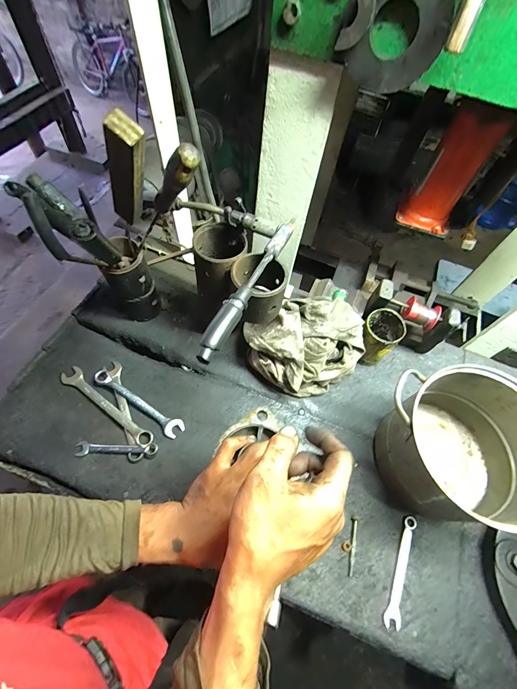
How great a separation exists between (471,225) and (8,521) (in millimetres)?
1282

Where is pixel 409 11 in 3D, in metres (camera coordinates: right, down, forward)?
(0.202, -0.446, 0.411)

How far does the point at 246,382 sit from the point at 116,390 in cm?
25.3

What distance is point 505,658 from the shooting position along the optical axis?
45.0 centimetres

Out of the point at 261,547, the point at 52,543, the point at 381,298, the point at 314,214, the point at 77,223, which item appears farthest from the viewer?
the point at 314,214

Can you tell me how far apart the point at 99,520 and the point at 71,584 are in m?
0.260

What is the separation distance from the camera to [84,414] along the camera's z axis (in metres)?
0.592

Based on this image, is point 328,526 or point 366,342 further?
point 366,342

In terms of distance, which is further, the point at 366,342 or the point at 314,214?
the point at 314,214

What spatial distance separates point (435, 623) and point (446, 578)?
0.211ft

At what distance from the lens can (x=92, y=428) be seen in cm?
57.8

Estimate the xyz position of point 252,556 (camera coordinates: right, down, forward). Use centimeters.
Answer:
(-0.4, 14.9, 21.6)

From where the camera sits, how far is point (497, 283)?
1003 millimetres

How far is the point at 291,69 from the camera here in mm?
507

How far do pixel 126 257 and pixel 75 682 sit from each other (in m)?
0.568

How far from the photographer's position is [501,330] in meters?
0.778

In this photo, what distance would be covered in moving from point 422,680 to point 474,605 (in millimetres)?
935

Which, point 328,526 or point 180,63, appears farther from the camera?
point 180,63

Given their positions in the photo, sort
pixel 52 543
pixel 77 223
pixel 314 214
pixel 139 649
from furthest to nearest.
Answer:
pixel 314 214, pixel 139 649, pixel 77 223, pixel 52 543

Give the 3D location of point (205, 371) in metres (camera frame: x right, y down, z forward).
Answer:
(-0.110, 0.057, 0.642)

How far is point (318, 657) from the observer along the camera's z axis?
108.3cm

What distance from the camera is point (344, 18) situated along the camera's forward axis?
1.392 feet

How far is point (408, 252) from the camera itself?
2.232 metres
